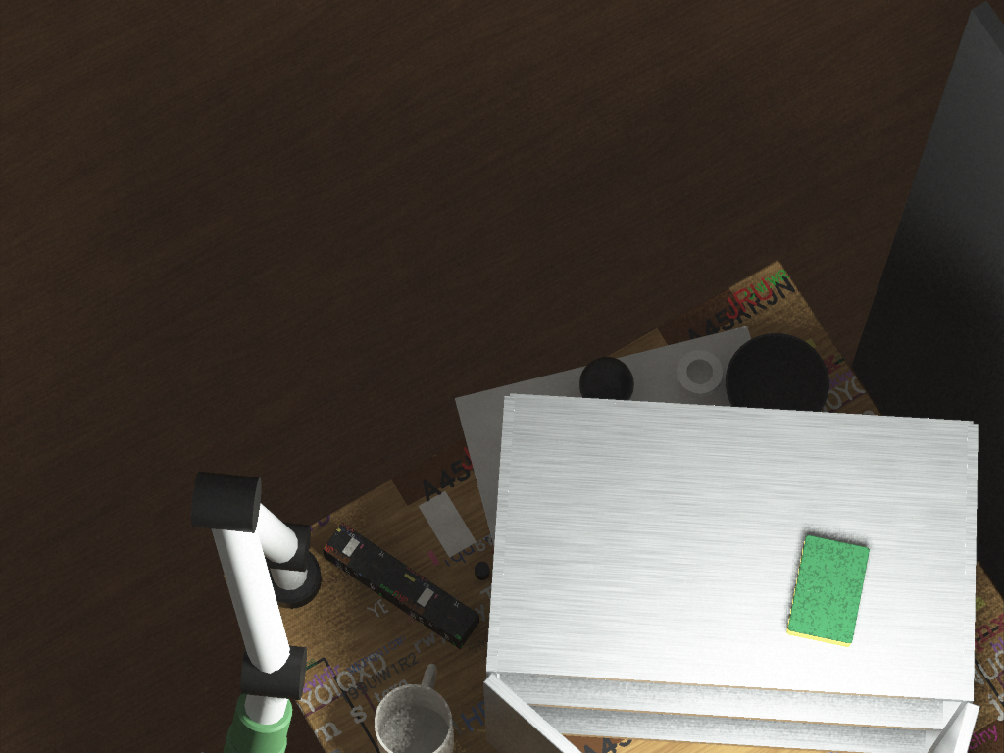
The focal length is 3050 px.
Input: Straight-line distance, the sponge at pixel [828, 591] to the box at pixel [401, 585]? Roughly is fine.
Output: ~0.6 metres
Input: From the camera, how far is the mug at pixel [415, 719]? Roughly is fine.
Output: ~3.6 metres
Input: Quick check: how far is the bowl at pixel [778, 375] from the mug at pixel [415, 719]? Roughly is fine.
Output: ~0.6 metres
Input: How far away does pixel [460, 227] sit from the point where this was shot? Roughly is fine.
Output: ~4.6 metres
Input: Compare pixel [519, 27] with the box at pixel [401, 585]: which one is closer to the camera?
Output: The box at pixel [401, 585]
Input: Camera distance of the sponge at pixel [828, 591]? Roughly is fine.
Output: ~3.3 metres
